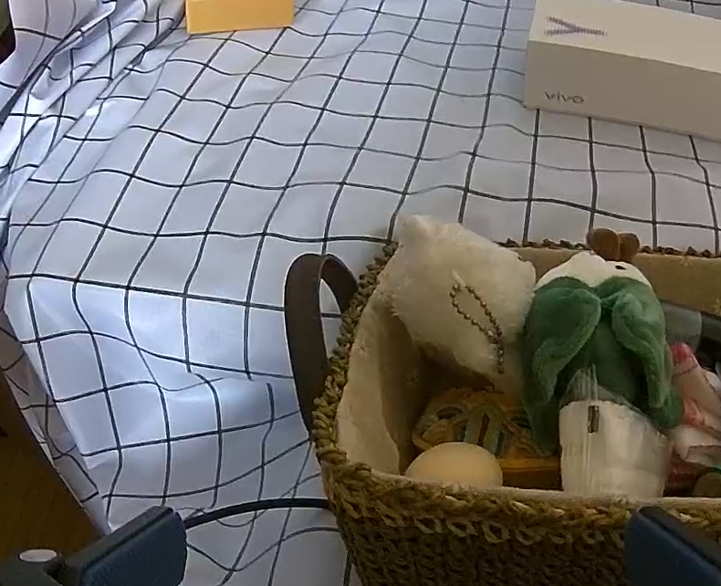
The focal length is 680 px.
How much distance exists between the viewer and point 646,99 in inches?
15.15

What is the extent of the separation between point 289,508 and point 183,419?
11.4 centimetres

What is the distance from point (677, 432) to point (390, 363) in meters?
0.12

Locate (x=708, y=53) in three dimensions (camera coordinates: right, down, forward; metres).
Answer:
(0.215, -0.156, 0.371)

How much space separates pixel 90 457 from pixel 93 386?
0.162 feet

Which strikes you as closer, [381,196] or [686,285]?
[686,285]

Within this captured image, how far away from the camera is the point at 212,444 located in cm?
38.5

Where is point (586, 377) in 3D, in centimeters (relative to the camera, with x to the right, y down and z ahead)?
(7.7, 2.8, 22.3)

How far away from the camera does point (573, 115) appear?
0.41m

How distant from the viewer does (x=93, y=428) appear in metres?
0.39

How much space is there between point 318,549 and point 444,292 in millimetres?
115

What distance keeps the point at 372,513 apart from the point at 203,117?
321mm

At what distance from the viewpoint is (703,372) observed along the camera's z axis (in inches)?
10.27

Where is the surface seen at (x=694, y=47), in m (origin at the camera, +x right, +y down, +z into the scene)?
(0.207, -0.161, 0.376)

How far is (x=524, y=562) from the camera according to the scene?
0.18 metres

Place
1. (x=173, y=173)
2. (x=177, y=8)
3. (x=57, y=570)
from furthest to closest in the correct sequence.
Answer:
(x=177, y=8), (x=173, y=173), (x=57, y=570)

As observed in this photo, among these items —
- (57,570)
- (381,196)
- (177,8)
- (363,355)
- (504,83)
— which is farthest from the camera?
(177,8)

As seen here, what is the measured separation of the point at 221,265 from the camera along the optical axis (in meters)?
0.34

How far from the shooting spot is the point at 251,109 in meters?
0.42

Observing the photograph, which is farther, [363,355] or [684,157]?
[684,157]

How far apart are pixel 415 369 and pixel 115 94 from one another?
31.8 cm

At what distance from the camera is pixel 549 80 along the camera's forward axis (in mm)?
398

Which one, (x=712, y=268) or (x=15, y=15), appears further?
(x=15, y=15)
